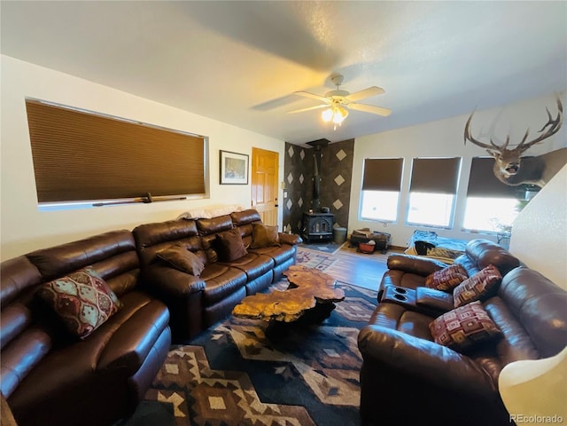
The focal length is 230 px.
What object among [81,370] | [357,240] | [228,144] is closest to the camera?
[81,370]

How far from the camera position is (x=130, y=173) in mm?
2709

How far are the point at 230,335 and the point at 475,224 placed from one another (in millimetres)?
5005

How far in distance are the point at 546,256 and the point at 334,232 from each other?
4077 mm

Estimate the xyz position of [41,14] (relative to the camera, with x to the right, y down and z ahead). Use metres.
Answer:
(-1.49, -1.22, 1.40)

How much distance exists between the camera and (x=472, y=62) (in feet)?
8.00

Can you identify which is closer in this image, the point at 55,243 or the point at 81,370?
the point at 81,370

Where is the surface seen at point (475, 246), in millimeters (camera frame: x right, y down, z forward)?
(1931, 334, 2287)

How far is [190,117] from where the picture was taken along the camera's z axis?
3199 millimetres

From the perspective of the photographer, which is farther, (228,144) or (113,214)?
(228,144)

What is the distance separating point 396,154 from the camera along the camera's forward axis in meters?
5.06

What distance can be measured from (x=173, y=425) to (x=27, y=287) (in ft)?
4.18

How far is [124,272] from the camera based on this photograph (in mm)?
2148

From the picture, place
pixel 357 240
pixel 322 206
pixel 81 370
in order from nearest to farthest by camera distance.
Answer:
pixel 81 370, pixel 357 240, pixel 322 206

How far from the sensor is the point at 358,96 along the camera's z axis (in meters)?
2.21

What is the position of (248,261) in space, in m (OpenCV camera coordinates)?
(-0.45, 0.62, 2.93)

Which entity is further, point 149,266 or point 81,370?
point 149,266

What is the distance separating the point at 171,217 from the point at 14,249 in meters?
1.44

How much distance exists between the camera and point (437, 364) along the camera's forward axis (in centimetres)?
118

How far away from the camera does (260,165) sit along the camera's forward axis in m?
4.66

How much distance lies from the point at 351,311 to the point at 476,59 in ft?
9.93

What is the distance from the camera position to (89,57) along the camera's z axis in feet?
5.97

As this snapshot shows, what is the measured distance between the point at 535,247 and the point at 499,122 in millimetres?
3489
